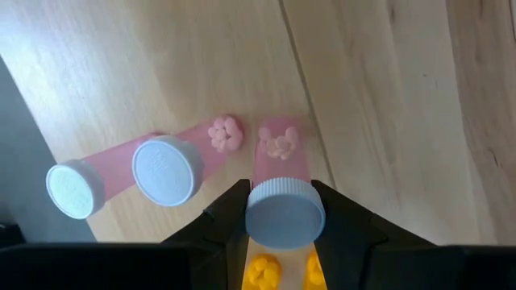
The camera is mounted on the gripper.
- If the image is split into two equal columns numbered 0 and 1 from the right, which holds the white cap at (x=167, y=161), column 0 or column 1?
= column 1
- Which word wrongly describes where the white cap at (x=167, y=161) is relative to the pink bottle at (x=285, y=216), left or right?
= right
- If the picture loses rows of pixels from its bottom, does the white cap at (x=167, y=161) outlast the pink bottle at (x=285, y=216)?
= yes
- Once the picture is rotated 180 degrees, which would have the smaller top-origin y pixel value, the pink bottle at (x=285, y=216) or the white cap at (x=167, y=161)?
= the pink bottle
